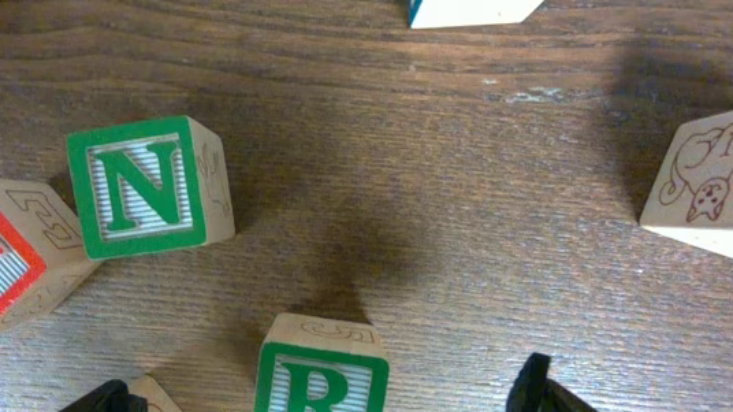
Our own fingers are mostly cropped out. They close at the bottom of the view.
Q: How far must I translate sideways so my jaws align with the green-faced cube at (147, 164) (inches)?
A: left 1.4in
Q: From the tips of the fingers, how far forward along the approach axis is the green-faced cube at (147, 164) (inches)?
A: 1.1in
